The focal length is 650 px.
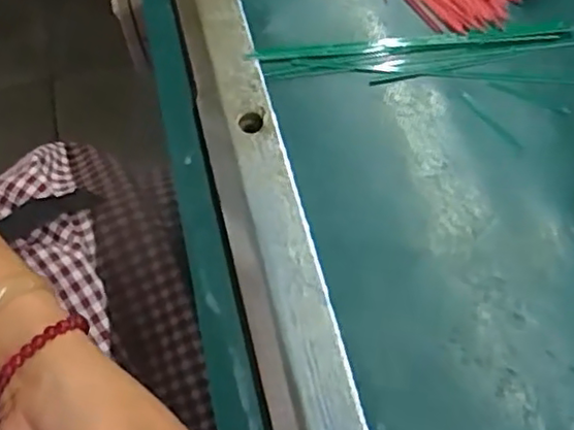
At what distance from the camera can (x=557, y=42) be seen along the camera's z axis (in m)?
0.400

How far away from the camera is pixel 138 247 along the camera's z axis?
46.3 centimetres

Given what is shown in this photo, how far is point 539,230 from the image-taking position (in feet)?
1.150

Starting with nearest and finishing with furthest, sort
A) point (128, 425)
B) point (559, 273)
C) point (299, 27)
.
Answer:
point (128, 425)
point (559, 273)
point (299, 27)

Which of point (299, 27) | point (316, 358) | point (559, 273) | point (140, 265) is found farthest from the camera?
point (140, 265)

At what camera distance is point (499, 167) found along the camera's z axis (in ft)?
1.201

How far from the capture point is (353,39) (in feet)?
1.302

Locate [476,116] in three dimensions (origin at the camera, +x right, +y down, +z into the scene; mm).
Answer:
(107, -57, 382)

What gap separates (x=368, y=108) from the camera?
37.9cm

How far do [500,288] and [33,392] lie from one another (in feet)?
0.741

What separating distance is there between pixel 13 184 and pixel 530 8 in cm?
36.5

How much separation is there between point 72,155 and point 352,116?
10.57 inches

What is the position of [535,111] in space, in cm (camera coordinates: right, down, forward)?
(13.9, -5.9, 38.1)

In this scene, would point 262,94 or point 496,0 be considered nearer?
point 262,94

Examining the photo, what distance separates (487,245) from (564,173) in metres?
0.062

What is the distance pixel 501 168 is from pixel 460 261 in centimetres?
6.1

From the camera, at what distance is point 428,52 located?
0.394 metres

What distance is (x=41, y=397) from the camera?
27.8cm

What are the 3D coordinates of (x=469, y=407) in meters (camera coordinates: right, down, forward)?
(0.083, 0.089, 0.317)

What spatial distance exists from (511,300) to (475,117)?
0.354 feet

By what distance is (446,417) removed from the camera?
31.6 centimetres

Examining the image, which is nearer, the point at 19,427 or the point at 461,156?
the point at 19,427

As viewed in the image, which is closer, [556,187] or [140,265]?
[556,187]
